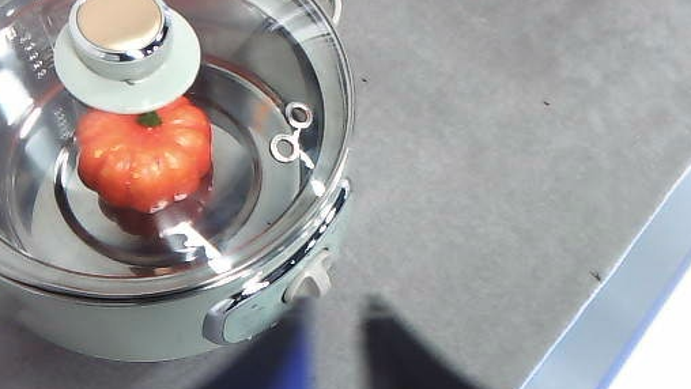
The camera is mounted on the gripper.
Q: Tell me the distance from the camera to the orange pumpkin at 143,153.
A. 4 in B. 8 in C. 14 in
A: C
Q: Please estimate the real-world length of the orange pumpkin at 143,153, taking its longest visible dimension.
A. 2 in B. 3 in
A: B
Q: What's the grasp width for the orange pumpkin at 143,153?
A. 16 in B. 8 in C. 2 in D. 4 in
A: C
